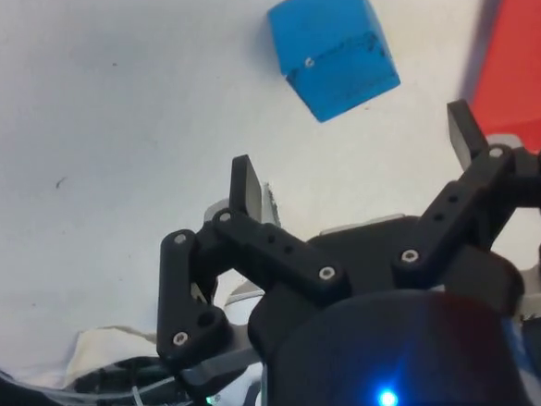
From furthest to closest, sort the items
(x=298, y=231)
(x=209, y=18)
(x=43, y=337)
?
1. (x=43, y=337)
2. (x=298, y=231)
3. (x=209, y=18)

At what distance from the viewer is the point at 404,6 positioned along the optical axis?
32.6 cm

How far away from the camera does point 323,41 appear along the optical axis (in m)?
0.282

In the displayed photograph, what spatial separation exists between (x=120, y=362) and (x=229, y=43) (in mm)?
522

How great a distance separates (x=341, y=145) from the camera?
42.6 centimetres

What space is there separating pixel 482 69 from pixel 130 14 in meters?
0.219

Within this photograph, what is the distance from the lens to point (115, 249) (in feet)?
1.647

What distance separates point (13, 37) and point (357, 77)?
7.21 inches

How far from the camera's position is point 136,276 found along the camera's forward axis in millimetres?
551

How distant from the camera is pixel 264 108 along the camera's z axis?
378mm

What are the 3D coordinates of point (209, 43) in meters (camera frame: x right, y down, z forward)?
(-0.035, -0.091, 0.326)

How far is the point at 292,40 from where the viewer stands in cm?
29.2

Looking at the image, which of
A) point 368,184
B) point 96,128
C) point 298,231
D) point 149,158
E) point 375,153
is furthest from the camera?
point 298,231

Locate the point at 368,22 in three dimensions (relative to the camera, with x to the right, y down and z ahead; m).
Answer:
(0.047, -0.086, 0.274)

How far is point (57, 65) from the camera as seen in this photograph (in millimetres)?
323

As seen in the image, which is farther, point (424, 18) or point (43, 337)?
point (43, 337)

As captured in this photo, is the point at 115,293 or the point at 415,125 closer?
the point at 415,125

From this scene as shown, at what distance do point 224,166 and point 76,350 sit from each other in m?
0.374

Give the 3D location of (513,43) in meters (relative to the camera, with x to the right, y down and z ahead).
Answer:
(0.150, -0.099, 0.354)

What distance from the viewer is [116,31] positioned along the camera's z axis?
310 mm

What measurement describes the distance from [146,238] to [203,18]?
237 millimetres

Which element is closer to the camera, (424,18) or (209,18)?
(209,18)

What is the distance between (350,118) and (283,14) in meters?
0.117
